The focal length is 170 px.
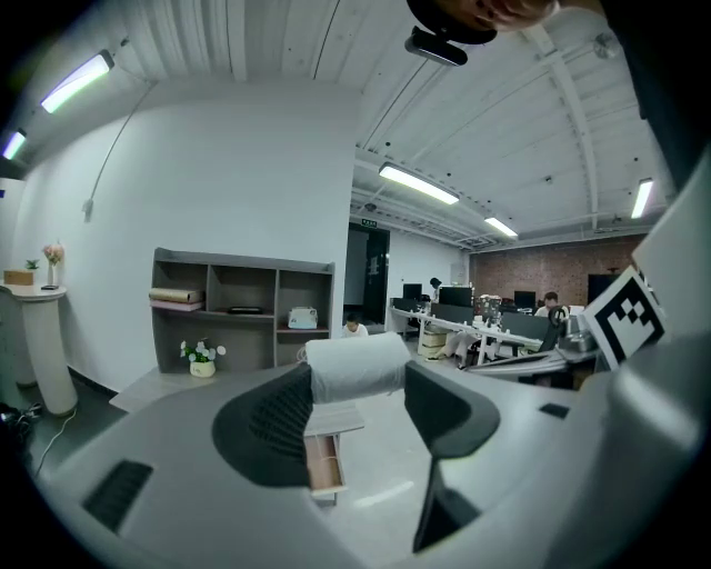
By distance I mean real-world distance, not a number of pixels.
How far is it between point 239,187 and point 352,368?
3.306 feet

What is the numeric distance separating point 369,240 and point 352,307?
1895 millimetres

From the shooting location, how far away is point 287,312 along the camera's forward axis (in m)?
0.794

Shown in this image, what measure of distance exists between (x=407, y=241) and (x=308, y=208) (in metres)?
3.823

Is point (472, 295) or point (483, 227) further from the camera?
point (483, 227)

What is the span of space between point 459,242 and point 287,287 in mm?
5057

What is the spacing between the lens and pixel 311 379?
83 mm

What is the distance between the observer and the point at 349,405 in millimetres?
603

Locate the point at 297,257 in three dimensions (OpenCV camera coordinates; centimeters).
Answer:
(-29.6, -14.1, 80.9)

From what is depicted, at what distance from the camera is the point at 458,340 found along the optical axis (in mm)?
2536

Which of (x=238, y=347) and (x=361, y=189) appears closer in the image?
(x=238, y=347)

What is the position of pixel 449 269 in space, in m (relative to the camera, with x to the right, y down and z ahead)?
(2.821, -0.479, 4.695)

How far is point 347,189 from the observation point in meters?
0.906

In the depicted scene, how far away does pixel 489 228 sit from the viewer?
3361 millimetres

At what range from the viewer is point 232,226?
2.251 feet

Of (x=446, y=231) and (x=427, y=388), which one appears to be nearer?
(x=427, y=388)

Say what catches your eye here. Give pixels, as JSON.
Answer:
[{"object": "flower pot", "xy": [202, 359]}, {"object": "open drawer", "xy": [326, 460]}]

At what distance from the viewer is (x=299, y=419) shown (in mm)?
68
